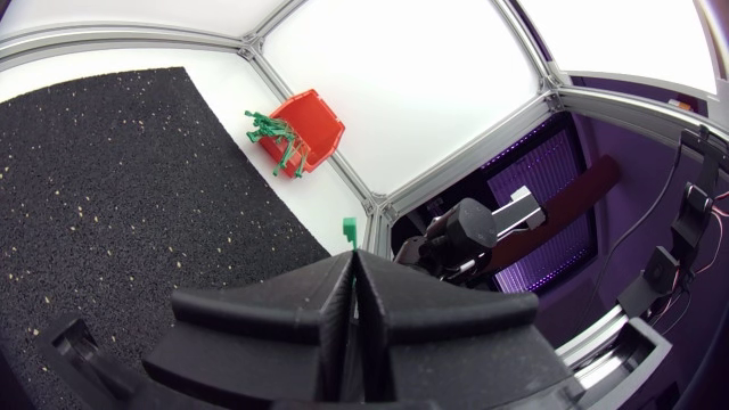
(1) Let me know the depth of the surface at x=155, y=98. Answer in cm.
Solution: ~30.5 cm
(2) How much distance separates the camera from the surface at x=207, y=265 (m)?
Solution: ~0.265 m
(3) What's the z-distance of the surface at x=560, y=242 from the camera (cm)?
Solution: ~252.9 cm
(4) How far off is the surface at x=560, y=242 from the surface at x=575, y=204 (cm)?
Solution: ~101.0 cm
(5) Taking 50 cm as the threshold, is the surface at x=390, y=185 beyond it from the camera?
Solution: yes
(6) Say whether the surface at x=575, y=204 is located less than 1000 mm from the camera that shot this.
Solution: no
